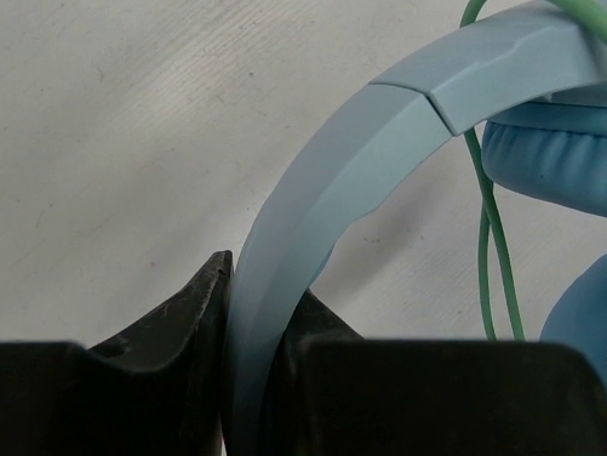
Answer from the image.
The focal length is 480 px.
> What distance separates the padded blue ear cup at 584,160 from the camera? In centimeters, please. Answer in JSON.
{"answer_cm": 10.0}
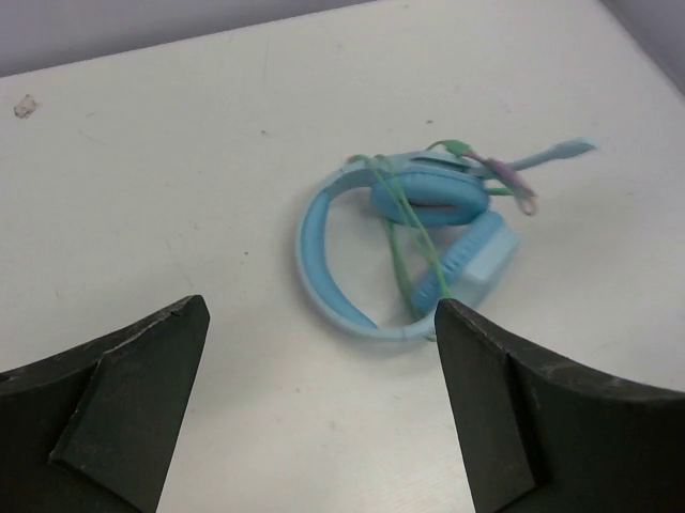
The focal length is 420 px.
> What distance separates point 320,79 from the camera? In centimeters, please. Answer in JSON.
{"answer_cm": 58.2}
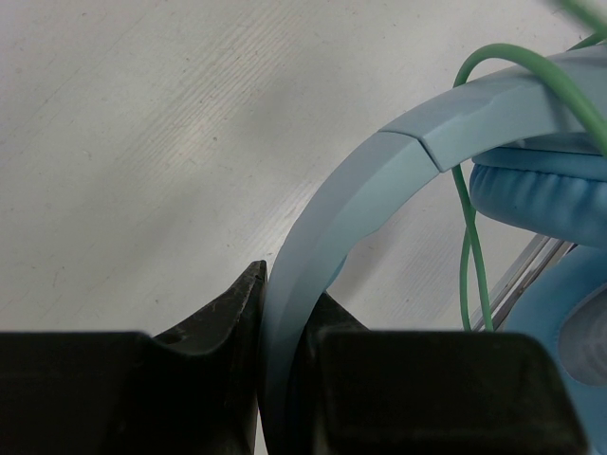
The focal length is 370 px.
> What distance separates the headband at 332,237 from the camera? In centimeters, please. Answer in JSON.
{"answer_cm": 8.2}
